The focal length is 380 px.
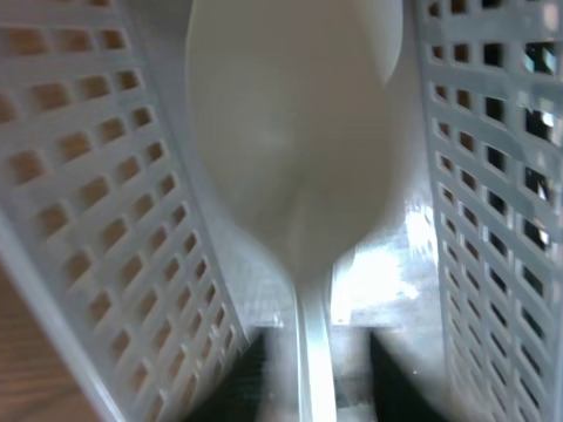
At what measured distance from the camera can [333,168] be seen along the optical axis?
0.521 ft

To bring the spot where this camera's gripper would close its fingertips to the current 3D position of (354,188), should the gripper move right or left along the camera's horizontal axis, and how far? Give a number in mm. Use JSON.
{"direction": "right", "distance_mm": 24}

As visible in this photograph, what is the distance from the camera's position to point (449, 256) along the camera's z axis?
0.160 m

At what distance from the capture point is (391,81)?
142mm

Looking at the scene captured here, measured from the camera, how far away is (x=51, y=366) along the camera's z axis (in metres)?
0.226

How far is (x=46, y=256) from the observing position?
0.090m

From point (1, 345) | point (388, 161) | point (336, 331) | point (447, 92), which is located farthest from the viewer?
point (1, 345)

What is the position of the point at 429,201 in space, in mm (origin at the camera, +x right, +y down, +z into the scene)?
(65, -4, 161)

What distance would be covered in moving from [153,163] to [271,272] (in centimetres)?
7.5

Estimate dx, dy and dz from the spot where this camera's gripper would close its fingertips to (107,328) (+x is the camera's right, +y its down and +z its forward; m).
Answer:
(-0.053, -0.003, 0.010)

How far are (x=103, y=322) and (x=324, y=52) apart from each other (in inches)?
4.46

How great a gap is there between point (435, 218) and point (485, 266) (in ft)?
0.126

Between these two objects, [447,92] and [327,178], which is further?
[327,178]

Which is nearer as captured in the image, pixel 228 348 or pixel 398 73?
pixel 398 73

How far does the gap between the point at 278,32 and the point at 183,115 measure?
0.160 feet

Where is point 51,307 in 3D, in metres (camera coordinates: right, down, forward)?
(-0.053, 0.022, 0.091)

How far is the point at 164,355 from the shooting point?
12.7 cm

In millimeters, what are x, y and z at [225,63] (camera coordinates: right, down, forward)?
(-20, -55, 144)

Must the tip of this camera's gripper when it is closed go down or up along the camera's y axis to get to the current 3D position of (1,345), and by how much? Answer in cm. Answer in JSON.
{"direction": "down", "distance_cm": 4.0}

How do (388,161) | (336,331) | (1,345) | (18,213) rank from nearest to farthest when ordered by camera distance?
(18,213), (388,161), (336,331), (1,345)

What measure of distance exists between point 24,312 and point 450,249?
0.217 m

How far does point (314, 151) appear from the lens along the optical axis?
0.157m

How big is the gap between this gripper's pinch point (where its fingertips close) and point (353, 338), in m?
0.112

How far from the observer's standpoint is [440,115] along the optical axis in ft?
0.443

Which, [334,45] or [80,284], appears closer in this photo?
[80,284]

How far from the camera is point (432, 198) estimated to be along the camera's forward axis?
6.32 inches

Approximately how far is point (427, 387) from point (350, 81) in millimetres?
173
